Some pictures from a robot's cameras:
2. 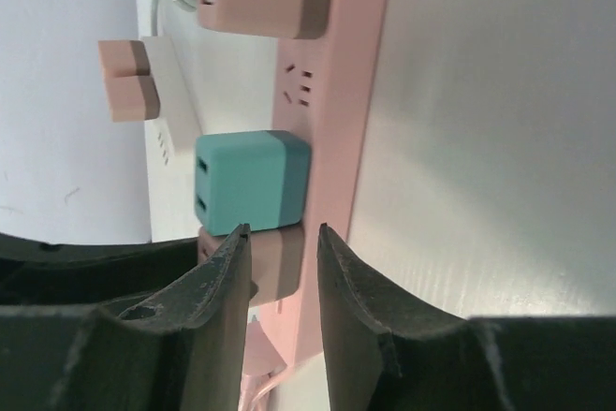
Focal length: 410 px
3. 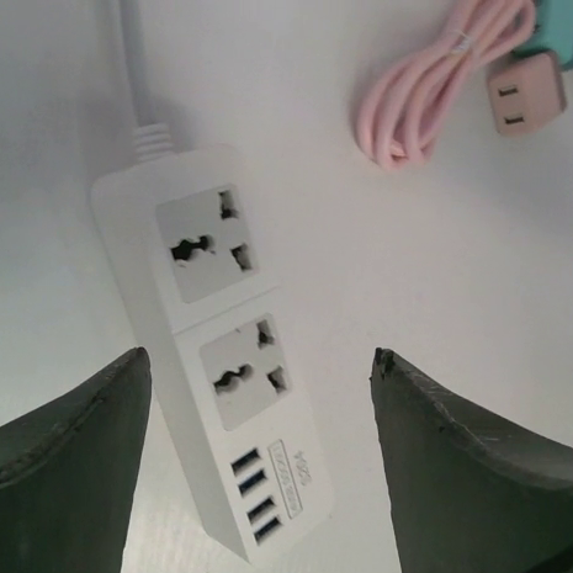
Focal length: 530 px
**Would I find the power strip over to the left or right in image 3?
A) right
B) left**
B

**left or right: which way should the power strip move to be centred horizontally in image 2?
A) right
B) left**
A

